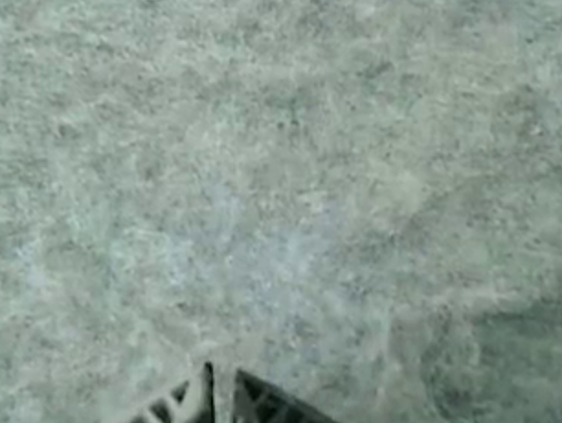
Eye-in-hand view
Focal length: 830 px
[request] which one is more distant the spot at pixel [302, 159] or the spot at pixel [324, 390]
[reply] The spot at pixel [302, 159].
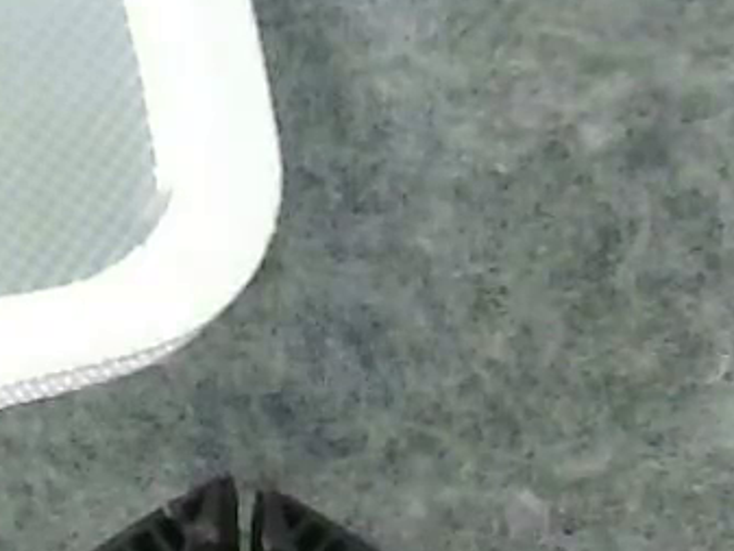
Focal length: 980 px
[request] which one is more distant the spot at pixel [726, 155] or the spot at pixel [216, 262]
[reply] The spot at pixel [726, 155].
